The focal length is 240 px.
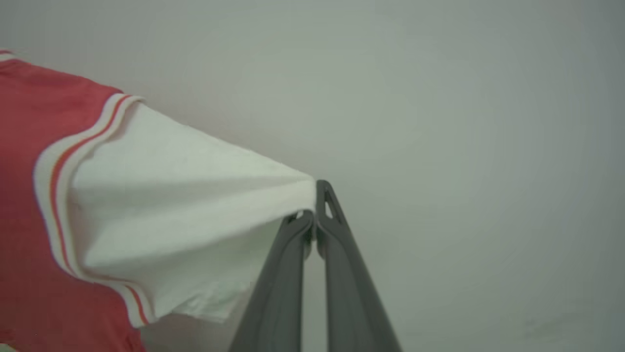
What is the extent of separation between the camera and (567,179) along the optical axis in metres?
0.247

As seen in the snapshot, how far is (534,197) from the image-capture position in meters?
0.253

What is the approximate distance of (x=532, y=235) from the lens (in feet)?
0.896

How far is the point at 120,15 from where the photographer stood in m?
0.193

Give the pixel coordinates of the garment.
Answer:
(19, 195)

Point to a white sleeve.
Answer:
(185, 195)

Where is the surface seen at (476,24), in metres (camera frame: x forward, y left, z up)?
(0.200, -0.143, 0.129)

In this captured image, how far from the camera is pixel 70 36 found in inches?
7.83

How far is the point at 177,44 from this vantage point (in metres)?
0.201

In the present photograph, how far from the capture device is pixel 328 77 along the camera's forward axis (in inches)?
8.23

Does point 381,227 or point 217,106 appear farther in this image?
point 381,227

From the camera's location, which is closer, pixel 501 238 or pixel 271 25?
pixel 271 25

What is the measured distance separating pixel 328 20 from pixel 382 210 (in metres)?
0.189

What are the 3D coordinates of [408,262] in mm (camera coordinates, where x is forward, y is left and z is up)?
(291, -119, -108)

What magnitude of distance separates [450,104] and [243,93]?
0.188 meters

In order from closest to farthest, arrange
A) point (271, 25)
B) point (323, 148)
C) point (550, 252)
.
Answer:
point (271, 25) < point (323, 148) < point (550, 252)

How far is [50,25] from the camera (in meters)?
0.195

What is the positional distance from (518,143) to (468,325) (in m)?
0.277

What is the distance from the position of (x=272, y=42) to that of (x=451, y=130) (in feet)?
0.596
